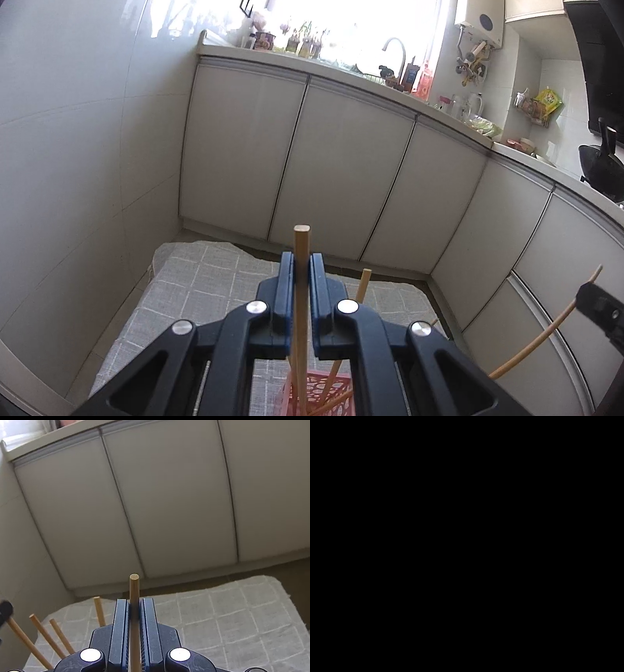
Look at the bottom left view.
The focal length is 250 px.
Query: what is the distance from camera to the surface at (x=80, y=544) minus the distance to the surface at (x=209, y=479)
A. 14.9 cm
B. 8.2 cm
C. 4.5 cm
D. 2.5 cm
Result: A
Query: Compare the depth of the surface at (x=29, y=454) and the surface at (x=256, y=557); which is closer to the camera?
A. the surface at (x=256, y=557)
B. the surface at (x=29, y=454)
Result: B
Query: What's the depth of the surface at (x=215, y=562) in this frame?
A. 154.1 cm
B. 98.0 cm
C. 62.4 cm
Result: B
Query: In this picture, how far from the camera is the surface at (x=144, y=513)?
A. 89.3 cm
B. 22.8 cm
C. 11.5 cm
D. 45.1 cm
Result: A
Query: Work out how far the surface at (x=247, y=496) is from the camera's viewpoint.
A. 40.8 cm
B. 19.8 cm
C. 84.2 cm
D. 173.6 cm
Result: C
